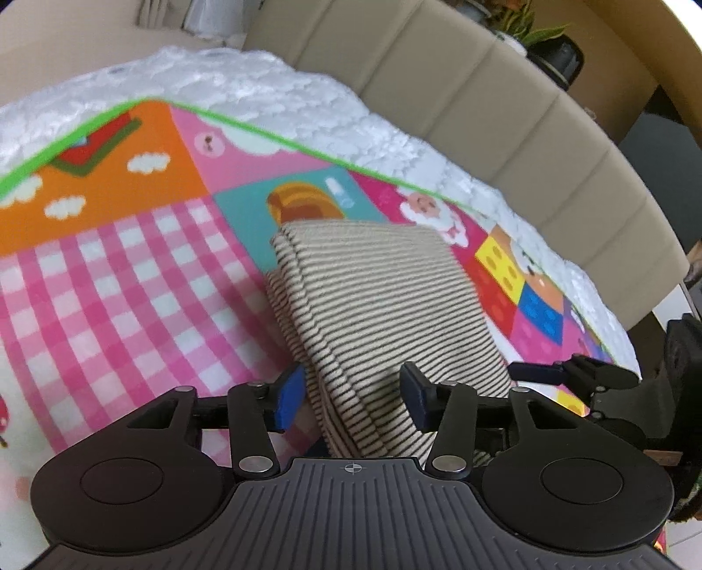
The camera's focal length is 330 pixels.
So how far away from us is pixel (474, 162) in this picture?
70.8 cm
How far away does the folded striped sweater at (377, 303) sit from the point where this was shot?
16.4 cm
Could you estimate how far the colorful play mat at (132, 272) is from the camera?
17.7 cm
Estimate how far from the lens pixel (553, 169) is.
65.0 cm
Work out how far pixel (466, 217) is from the camera's viewpoint.
50.2 cm
Is pixel (490, 35) more than 23 cm from where the picture was taken? (Y/N)
Y
How far is pixel (541, 257) from where the picture was taken?
64.8 cm
